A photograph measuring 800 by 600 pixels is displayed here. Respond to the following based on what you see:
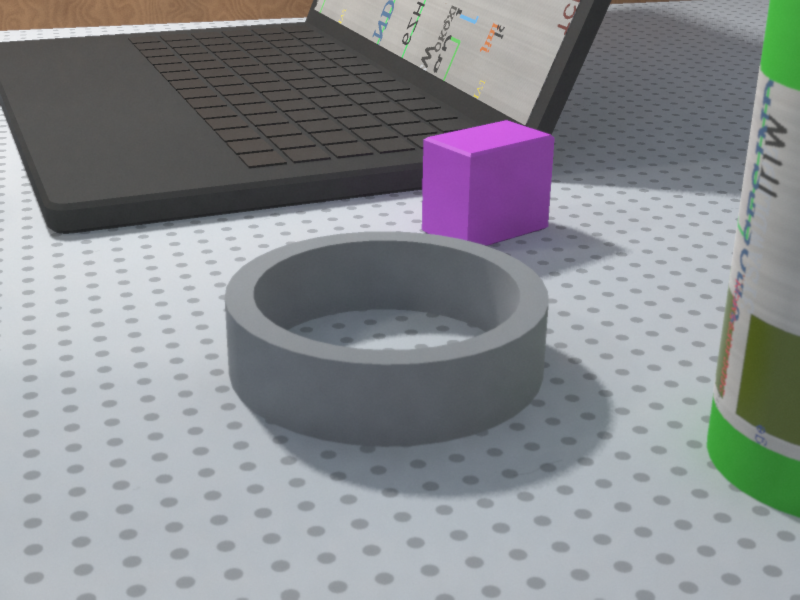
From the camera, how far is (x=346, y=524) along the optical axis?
267 mm

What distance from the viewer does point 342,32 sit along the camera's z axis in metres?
0.689

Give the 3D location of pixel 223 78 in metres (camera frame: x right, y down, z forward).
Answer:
(-0.091, -0.115, 0.598)

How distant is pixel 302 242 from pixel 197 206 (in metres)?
0.097

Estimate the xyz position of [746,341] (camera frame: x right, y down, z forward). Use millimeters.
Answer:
(81, 10, 270)

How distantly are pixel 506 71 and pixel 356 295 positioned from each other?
19.1 centimetres

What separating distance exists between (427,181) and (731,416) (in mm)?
178

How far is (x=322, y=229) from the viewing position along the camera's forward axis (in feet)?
1.439

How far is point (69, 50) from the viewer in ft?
2.157

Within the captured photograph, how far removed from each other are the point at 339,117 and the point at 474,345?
10.25 inches

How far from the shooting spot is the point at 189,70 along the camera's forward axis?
61.5cm

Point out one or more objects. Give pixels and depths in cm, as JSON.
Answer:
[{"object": "block", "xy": [487, 182], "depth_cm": 41.3}]

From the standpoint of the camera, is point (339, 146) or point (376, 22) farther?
point (376, 22)

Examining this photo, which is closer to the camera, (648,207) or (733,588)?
(733,588)

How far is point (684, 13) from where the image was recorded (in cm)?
84.9

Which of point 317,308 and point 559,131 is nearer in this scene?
point 317,308

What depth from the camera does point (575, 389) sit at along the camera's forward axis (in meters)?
0.327

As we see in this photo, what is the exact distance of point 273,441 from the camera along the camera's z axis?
0.982 feet
